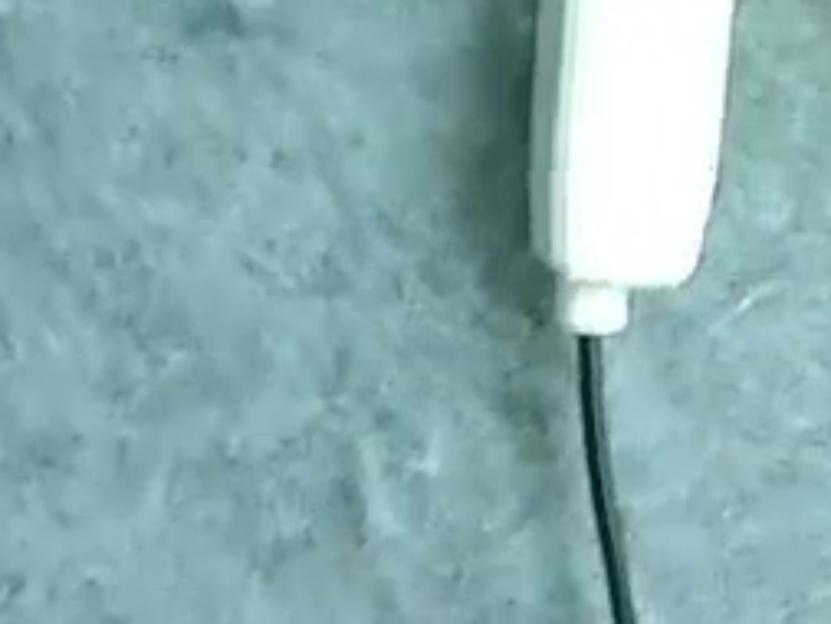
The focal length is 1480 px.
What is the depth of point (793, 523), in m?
0.235
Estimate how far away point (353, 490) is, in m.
0.224
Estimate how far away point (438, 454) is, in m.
0.224
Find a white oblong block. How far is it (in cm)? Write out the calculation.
Location: (635, 87)
Edges: (534, 102), (724, 118)
Span in the image = √((724 − 534)² + (118 − 102)²) = 191 px
Physical span ≈ 2.6 cm
Depth = focal length × physical span / span in the image = 1480 × 2.6 / 191 = 20.1 cm
